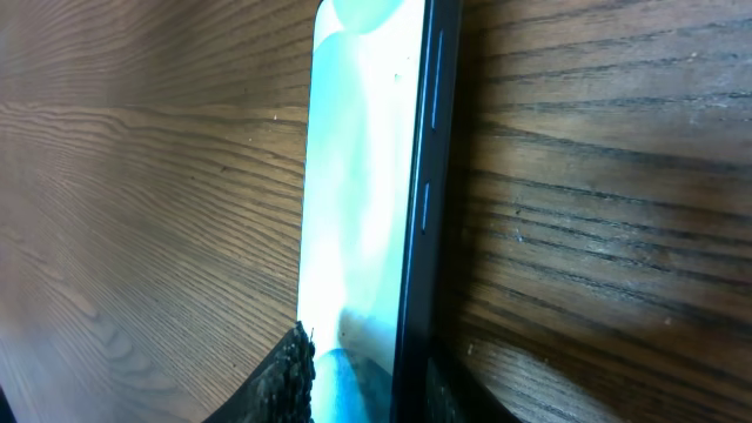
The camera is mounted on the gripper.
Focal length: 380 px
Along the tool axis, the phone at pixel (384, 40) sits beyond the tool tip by 2.2 cm.
